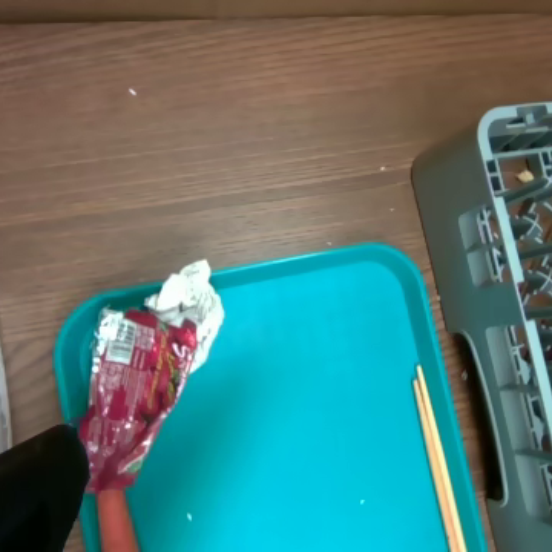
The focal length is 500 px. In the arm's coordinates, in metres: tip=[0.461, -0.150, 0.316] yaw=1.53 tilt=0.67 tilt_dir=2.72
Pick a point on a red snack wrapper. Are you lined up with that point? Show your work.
Red snack wrapper: pixel (146, 350)
Going straight down, the gripper lands at: (207, 380)
Offset right in the image: about -0.046 m
Offset up in the image: about 0.022 m
Image right, in the arm's axes = (cos(yaw), sin(yaw)) = (cos(1.53), sin(1.53)) = (0.041, 0.999)
Image up, in the arm's axes = (-sin(yaw), cos(yaw)) = (-0.999, 0.041)
Move = offset right * image right + offset up * image up = -0.046 * (0.041, 0.999) + 0.022 * (-0.999, 0.041) = (-0.024, -0.045) m
Goal = tip + move = (0.461, -0.150) + (-0.024, -0.045) = (0.437, -0.195) m
Distance to move = sqrt((-0.024)^2 + (-0.045)^2) = 0.051 m
Lined up (within 0.02 m)? 0.051 >= 0.02, so no
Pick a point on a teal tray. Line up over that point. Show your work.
Teal tray: pixel (285, 468)
Going straight down, the gripper lands at: (207, 380)
Offset right in the image: about 0.066 m
Offset up in the image: about -0.070 m
Image right, in the arm's axes = (cos(yaw), sin(yaw)) = (cos(1.53), sin(1.53)) = (0.041, 0.999)
Image up, in the arm's axes = (-sin(yaw), cos(yaw)) = (-0.999, 0.041)
Move = offset right * image right + offset up * image up = 0.066 * (0.041, 0.999) + (-0.070) * (-0.999, 0.041) = (0.073, 0.063) m
Goal = tip + move = (0.461, -0.150) + (0.073, 0.063) = (0.534, -0.087) m
Distance to move = sqrt(0.073^2 + 0.063^2) = 0.096 m
Lined up already (within 0.02 m)? 0.096 >= 0.02, so no
